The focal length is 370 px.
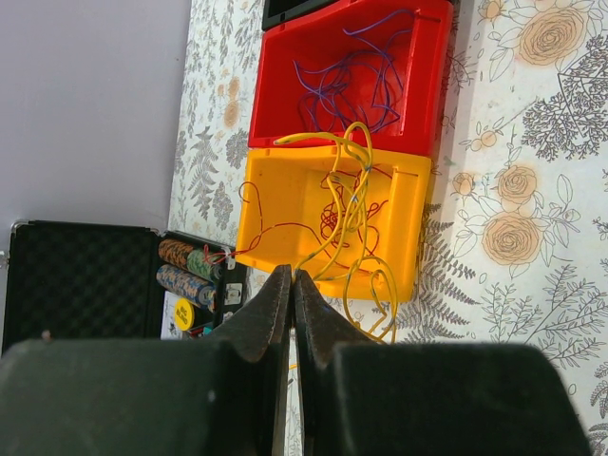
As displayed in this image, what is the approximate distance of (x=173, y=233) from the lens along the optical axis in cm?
61.1

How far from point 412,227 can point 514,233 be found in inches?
2.87

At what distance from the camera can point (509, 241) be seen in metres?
0.277

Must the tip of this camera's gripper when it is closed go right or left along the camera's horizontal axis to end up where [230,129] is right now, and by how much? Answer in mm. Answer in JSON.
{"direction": "left", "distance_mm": 98}

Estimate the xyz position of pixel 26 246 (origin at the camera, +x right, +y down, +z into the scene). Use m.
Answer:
(-0.388, 0.022, 0.528)

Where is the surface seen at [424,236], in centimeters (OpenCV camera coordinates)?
(11.2, 0.4, 32.7)

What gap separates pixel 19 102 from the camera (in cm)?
53.0

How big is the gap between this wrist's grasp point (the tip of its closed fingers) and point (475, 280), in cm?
20.4

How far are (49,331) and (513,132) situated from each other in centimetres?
65.2

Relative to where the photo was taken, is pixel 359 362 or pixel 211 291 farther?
pixel 211 291

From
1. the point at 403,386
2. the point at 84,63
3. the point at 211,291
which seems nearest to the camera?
the point at 403,386

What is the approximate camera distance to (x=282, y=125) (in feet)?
1.316

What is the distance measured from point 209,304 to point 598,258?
41.6 cm

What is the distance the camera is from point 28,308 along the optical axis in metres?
0.542

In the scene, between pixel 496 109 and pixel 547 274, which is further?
pixel 496 109

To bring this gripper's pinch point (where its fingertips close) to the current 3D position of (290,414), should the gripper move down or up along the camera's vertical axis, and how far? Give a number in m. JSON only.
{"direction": "down", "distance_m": 0.031}

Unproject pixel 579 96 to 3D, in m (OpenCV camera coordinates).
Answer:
(0.191, -0.091, 0.248)

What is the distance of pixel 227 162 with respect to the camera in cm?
56.4

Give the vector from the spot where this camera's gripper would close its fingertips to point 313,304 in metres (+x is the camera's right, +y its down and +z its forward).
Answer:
(0.006, 0.002, -0.048)

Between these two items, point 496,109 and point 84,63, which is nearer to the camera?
point 496,109

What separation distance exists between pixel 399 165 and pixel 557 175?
4.24 inches

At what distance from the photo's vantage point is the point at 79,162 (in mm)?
591

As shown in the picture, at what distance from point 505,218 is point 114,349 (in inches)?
11.89

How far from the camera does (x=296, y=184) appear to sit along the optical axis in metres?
0.425

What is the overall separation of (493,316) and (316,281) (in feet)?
0.455

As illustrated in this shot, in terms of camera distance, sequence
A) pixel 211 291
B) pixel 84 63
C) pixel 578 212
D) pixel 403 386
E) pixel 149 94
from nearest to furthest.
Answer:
pixel 403 386 → pixel 578 212 → pixel 211 291 → pixel 84 63 → pixel 149 94

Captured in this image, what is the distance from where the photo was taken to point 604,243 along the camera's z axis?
236mm
